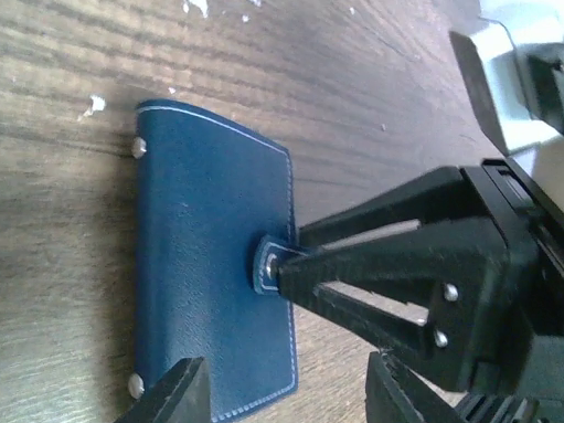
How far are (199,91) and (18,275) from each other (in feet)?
0.33

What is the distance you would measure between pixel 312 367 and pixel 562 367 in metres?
0.11

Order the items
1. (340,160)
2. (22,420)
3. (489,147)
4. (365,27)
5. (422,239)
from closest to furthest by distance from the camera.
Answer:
(22,420)
(422,239)
(340,160)
(365,27)
(489,147)

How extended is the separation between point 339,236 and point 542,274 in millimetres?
80

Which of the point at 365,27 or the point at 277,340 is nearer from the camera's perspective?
the point at 277,340

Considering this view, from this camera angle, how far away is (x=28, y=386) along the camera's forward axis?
114 mm

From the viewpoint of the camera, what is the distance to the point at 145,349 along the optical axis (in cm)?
13.0

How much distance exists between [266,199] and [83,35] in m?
0.09

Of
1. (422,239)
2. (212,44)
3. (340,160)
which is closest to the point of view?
(422,239)

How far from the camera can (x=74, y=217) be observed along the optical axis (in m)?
0.13

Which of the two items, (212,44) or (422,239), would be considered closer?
(422,239)

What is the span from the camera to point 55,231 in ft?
0.42

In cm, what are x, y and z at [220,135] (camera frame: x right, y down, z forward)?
(-2.2, -2.7, 15.8)

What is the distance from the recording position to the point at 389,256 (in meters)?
0.15

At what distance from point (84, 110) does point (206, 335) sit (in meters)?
0.08

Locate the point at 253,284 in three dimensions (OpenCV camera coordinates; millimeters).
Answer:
(-11, 28, 163)

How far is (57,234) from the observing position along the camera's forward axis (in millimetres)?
127

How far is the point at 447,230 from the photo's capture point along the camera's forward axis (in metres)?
0.14

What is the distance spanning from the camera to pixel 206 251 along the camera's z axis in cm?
14.7

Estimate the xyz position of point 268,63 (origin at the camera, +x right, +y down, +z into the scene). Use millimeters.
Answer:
(-7, -76, 224)

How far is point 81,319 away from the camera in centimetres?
12.8

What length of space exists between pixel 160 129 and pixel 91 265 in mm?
48

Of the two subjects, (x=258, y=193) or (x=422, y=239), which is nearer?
(x=422, y=239)
